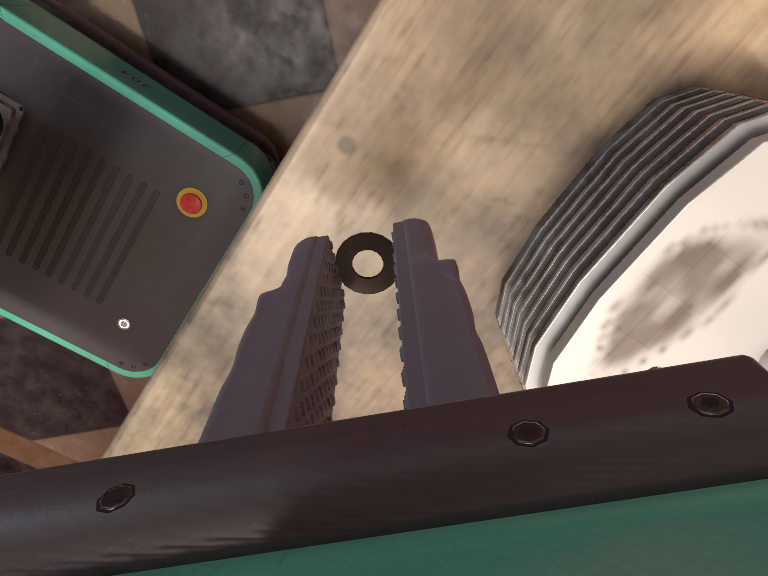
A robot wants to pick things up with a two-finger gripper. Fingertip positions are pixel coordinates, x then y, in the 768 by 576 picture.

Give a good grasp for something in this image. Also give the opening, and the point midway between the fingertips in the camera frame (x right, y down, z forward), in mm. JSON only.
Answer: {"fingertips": [[178, 189], [206, 214]], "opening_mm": 56, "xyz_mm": [-298, -134, 905]}

